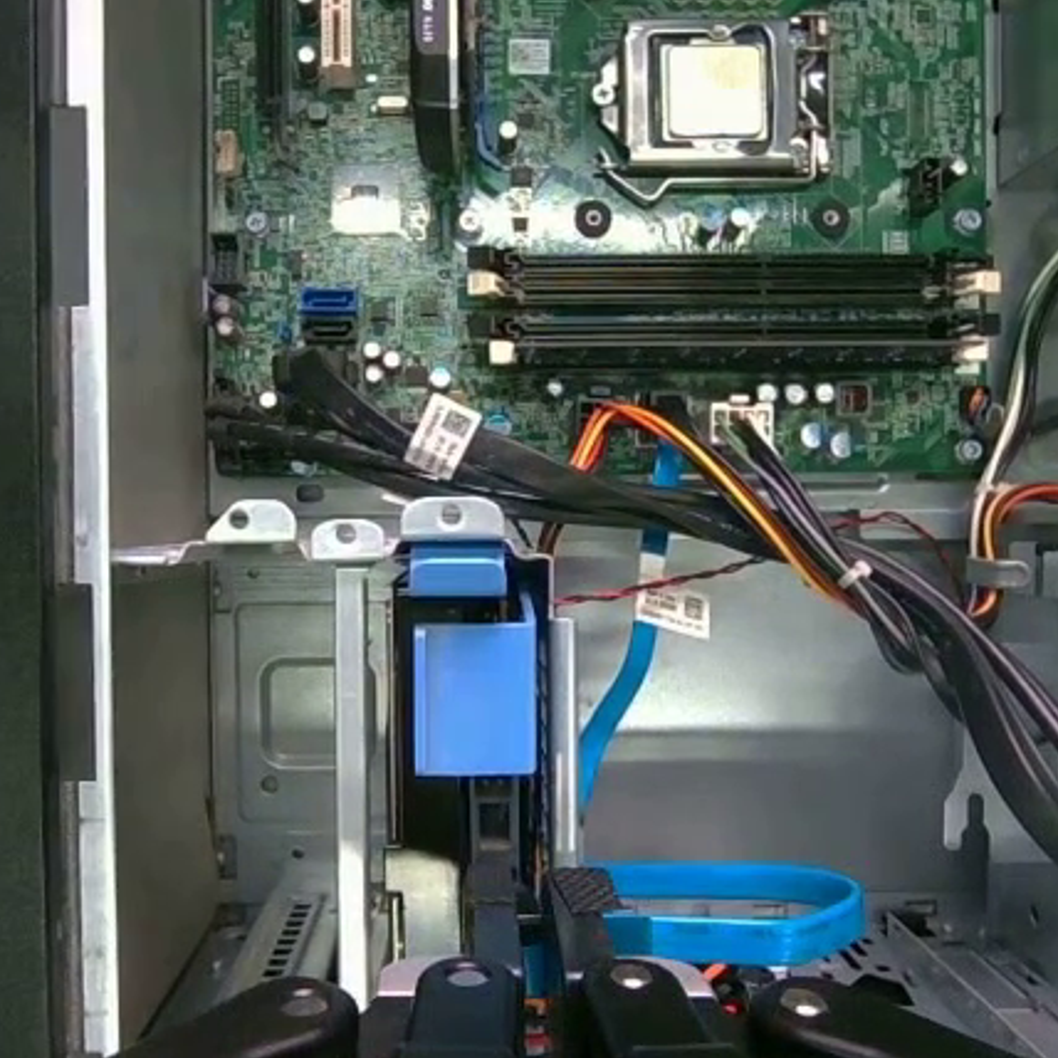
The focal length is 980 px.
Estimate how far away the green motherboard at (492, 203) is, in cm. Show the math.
True size ≈ 24.5 cm
Opposite edges: (211, 203), (985, 203)
Apparent size = 985 - 211 = 774 px
Distance from the camera = focal length · true size / apparent size = 980 · 24.5 / 774 = 31.0 cm
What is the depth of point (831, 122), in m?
0.306
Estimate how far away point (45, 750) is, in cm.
15.3
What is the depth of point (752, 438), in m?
0.272
